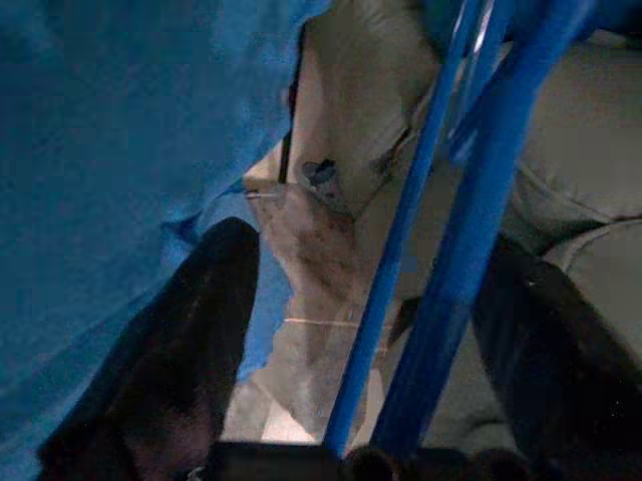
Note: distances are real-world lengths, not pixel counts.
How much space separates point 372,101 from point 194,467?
0.55 meters

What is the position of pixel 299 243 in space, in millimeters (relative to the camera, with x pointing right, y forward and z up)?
(-44, 813, -15)

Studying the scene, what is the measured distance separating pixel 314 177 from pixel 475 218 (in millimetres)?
750

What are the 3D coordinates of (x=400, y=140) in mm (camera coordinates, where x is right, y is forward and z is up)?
(102, 526, 123)

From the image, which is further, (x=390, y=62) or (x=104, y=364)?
(x=390, y=62)

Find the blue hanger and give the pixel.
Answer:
(471, 230)

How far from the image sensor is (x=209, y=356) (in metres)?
0.06

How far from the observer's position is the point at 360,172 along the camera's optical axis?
633mm

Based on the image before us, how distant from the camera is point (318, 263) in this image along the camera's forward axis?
0.81 metres

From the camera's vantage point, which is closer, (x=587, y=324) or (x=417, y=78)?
(x=587, y=324)

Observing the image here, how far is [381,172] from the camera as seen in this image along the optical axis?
1.952ft

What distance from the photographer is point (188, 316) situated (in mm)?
65

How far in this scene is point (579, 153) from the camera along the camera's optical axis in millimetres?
313

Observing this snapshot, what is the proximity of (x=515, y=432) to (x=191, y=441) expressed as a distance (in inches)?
2.22

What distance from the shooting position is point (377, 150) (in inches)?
22.51

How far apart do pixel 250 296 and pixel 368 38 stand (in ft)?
1.80

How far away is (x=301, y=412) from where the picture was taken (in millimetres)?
737

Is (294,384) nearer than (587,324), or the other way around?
(587,324)
